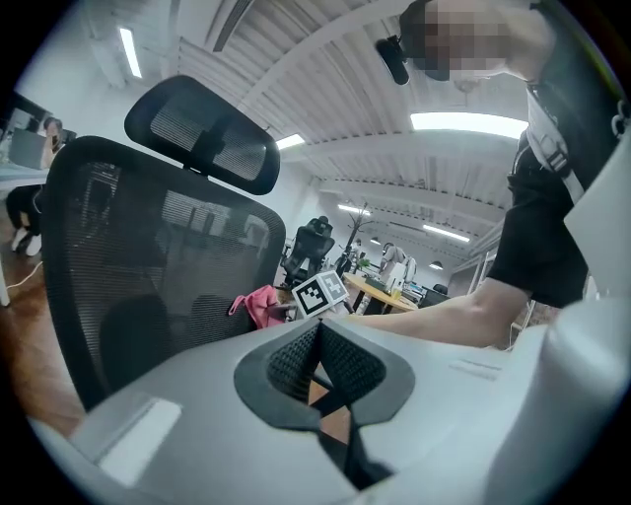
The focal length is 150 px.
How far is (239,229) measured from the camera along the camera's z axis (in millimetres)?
312

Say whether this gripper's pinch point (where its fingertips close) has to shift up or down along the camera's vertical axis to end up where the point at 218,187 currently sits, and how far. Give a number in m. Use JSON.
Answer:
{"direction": "up", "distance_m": 0.181}

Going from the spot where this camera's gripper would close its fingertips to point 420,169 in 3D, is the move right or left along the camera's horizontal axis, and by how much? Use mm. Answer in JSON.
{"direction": "right", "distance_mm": 1869}

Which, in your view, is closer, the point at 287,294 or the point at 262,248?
the point at 262,248

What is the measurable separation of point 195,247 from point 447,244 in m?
5.825

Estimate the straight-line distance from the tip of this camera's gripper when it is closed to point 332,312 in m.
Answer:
0.178

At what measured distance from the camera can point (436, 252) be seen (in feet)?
14.095

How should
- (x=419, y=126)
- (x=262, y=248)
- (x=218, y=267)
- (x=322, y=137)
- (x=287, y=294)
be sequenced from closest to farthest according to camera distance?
(x=218, y=267), (x=262, y=248), (x=419, y=126), (x=287, y=294), (x=322, y=137)

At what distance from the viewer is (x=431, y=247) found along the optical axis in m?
4.351

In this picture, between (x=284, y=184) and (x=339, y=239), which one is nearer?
(x=284, y=184)

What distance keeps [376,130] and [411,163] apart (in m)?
0.902

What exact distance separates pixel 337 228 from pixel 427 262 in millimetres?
3348

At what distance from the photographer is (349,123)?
197.3cm

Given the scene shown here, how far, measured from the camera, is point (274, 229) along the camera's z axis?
0.398 metres

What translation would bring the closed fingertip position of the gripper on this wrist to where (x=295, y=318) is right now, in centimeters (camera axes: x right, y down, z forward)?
(-5.7, 9.0, 18.2)

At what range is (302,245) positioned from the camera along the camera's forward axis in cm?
187.5

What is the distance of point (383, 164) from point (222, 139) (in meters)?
3.239

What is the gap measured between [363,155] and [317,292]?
3.235 meters

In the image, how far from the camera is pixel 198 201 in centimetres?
23.3

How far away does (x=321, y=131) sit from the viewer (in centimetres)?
242.1

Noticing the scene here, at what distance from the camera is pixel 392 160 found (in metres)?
2.406

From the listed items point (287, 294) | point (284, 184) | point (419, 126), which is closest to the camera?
point (419, 126)

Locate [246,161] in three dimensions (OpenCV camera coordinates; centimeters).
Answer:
(-16.4, -20.1, 29.3)

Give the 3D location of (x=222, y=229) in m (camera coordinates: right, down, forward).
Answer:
(-0.202, -0.042, 0.279)

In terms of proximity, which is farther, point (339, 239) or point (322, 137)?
point (339, 239)

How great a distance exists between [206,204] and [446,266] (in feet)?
19.378

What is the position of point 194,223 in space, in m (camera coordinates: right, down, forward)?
(-0.231, -0.048, 0.228)
